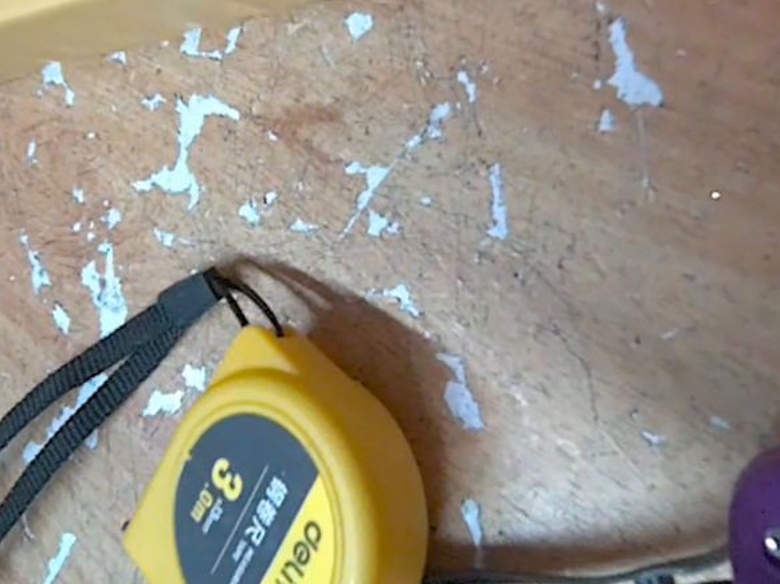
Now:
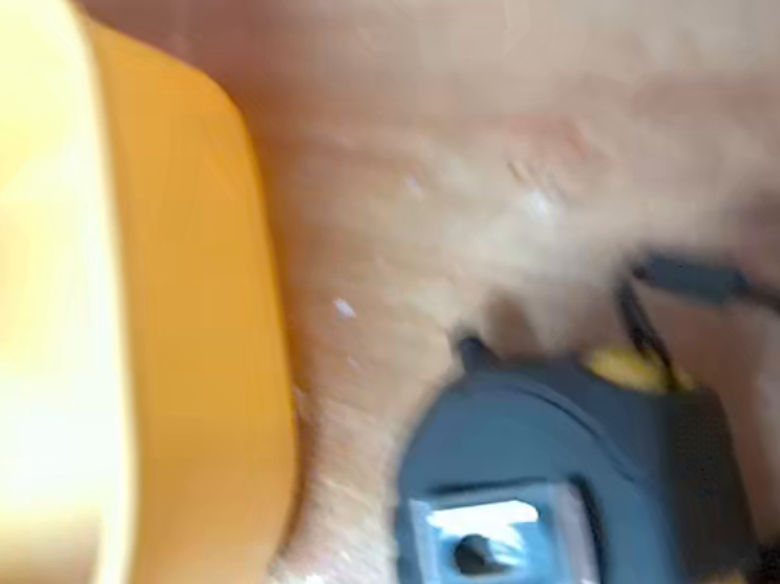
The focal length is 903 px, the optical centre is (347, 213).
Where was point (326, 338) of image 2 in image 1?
out of view
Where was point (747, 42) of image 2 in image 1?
out of view
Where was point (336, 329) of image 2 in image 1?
out of view
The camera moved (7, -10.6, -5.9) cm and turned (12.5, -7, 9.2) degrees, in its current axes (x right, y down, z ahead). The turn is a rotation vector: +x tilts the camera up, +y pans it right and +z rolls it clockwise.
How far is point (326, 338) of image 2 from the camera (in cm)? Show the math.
Match in image 1: out of view, so can't triangulate
Estimated depth ≈ 23.2 cm
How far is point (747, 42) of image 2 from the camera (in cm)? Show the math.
Match in image 1: out of view, so can't triangulate
Estimated depth ≈ 17.5 cm
